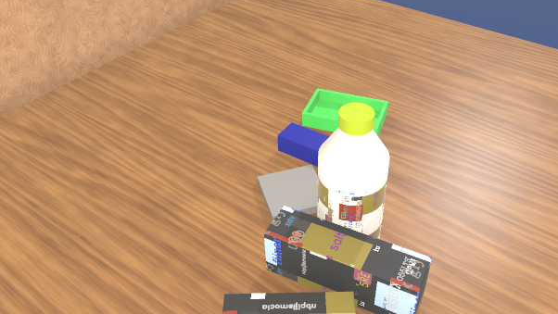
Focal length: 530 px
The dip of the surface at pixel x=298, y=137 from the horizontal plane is 1 degree.
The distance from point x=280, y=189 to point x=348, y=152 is 15.2 centimeters.
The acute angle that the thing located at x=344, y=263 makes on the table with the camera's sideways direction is 28 degrees.
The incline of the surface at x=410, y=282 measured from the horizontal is 1 degree.
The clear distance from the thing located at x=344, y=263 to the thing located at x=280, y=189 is 2.9 centimeters.
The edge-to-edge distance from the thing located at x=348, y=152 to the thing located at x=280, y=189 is 0.8 centimeters.
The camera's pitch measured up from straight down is 50 degrees.
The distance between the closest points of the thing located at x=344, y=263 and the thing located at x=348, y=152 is 0.5 centimeters.
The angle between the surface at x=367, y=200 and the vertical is 0 degrees.
